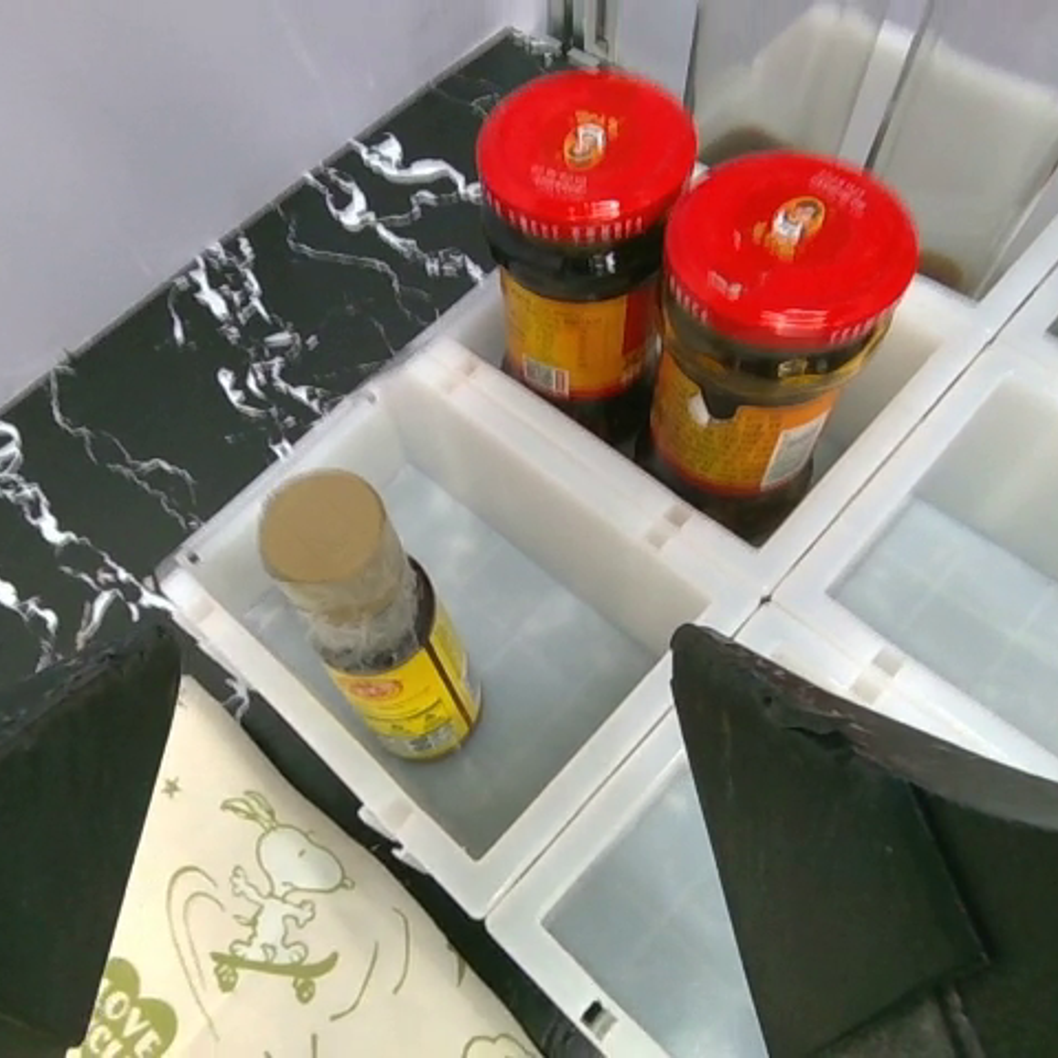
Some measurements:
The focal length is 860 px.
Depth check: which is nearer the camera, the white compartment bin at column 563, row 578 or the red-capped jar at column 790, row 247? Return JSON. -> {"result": "red-capped jar"}
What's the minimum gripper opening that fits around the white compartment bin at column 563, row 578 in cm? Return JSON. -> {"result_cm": 12.1}
